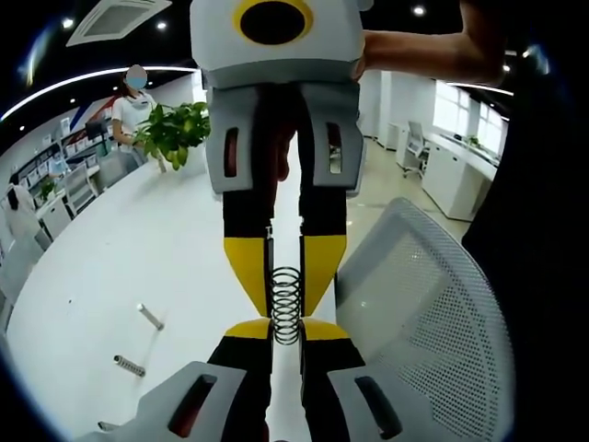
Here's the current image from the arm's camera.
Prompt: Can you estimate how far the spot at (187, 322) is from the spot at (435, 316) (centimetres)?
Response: 32.6 centimetres

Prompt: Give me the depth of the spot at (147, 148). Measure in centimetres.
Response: 58.0 centimetres

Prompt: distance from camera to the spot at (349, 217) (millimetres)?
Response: 1867 millimetres

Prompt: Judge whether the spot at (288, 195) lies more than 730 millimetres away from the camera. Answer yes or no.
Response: No

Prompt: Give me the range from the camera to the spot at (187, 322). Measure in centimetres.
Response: 23.6 centimetres

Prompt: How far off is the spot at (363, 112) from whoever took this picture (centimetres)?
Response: 435.2 centimetres

